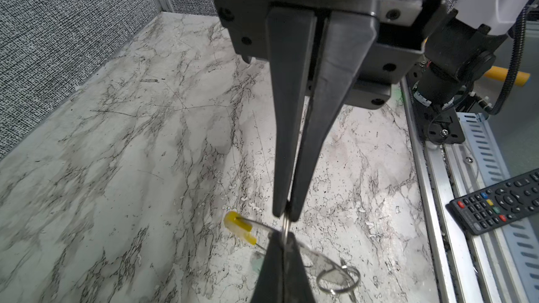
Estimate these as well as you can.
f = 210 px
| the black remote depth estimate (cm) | 29 |
